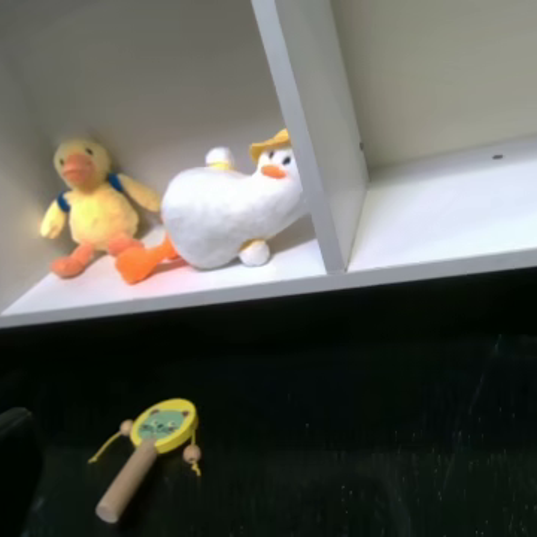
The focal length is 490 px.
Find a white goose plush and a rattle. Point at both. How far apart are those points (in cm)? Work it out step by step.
White goose plush: pixel (227, 209), depth: about 34.5 cm
Rattle: pixel (161, 430), depth: about 34.1 cm
Difference in the image plane: about 16.1 cm
Depth difference = 34.5 - 34.1 = 0.4 cm
Straight-line distance = sqrt(difference in the image plane^2 + depth difference^2) = sqrt(16.1^2 + 0.4^2) = 16.1 cm
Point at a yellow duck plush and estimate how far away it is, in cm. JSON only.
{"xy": [91, 203], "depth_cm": 47.0}
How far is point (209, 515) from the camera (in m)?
0.29
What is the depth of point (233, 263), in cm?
37.2
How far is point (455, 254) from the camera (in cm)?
29.5
